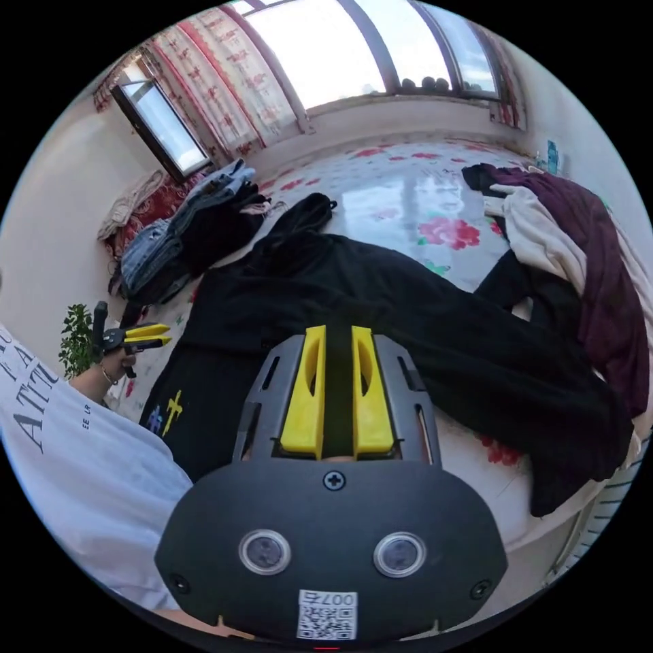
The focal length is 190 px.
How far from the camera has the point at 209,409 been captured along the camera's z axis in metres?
0.315

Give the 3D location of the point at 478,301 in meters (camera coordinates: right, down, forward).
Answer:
(0.231, -0.048, 0.237)

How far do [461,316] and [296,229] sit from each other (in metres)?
0.454

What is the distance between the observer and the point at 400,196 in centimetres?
47.9

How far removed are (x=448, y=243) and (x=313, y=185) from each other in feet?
2.450

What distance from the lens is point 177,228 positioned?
509 millimetres

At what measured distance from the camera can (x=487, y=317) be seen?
0.222 metres

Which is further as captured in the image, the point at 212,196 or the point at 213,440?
the point at 212,196

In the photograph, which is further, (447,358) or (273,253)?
(273,253)

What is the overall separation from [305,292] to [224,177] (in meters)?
0.505

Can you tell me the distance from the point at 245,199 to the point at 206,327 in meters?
0.479

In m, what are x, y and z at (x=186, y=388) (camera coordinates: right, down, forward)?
(-0.330, 0.129, 0.362)

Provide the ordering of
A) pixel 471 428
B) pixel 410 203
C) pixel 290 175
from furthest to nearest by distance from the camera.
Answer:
pixel 290 175, pixel 410 203, pixel 471 428

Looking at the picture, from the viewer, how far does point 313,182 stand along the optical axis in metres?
0.790

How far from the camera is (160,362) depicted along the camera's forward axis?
491 millimetres

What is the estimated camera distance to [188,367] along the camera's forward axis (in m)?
0.391

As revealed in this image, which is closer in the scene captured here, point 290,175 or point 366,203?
point 366,203

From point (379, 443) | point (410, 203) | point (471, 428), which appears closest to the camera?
point (379, 443)

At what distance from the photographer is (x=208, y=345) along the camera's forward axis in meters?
0.387

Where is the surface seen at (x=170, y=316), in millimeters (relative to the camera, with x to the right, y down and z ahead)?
(-633, -65, 609)

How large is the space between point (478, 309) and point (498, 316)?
0.034 m

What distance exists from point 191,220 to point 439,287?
76.2cm

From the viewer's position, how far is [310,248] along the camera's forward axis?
1.399 ft
